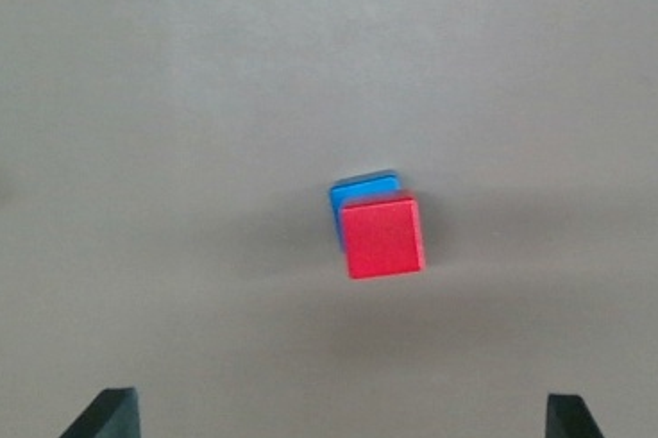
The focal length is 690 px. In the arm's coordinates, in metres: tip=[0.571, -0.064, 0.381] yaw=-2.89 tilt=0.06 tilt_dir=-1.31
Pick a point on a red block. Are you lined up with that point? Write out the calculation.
Red block: at (385, 236)
Where the gripper would land: (374, 225)
Offset right in the picture ≈ 0.007 m
Offset up in the picture ≈ -0.008 m
Picture right, in the arm's axes = (cos(yaw), sin(yaw)) = (cos(-2.89), sin(-2.89)) = (-0.969, -0.249)
Picture up, in the arm's axes = (-sin(yaw), cos(yaw)) = (0.249, -0.969)
Move = offset right · picture right + offset up · picture up = 0.007 · (-0.969, -0.249) + (-0.008) · (0.249, -0.969) = (-0.009, 0.006) m
New position = tip + move = (0.571, -0.064) + (-0.009, 0.006) = (0.562, -0.058) m
Length of the move = √((-0.009)² + 0.006²) = 0.011 m
Lined up (within 0.02 m)? 0.011 < 0.02, so yes
